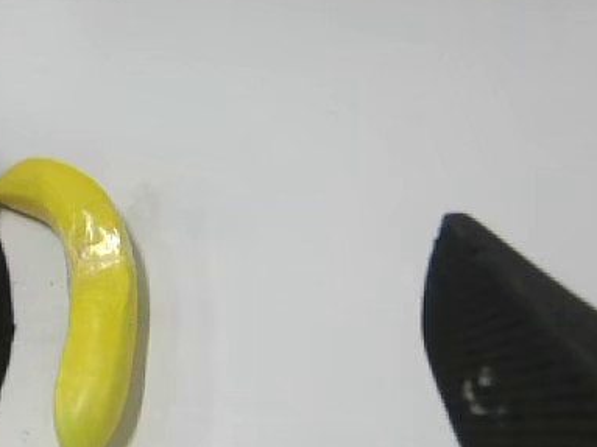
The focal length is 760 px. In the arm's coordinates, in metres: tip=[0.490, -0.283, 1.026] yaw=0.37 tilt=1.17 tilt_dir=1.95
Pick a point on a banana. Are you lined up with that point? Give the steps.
Banana: pixel (89, 301)
Going straight down, the gripper lands: below the image
Error right in the image ~ -0.066 m
Error up in the image ~ 0.119 m
Image right, in the arm's axes = (cos(yaw), sin(yaw)) = (cos(0.37), sin(0.37)) = (0.932, 0.362)
Image up, in the arm's axes = (-sin(yaw), cos(yaw)) = (-0.362, 0.932)
Move = error right * image right + error up * image up = -0.066 * (0.932, 0.362) + 0.119 * (-0.362, 0.932) = (-0.105, 0.087) m
Target = tip + move = (0.490, -0.283) + (-0.105, 0.087) = (0.385, -0.196) m
Length of the move = sqrt((-0.105)**2 + 0.087**2) = 0.136 m
Lined up (within 0.02 m)? 0.136 >= 0.02, so no
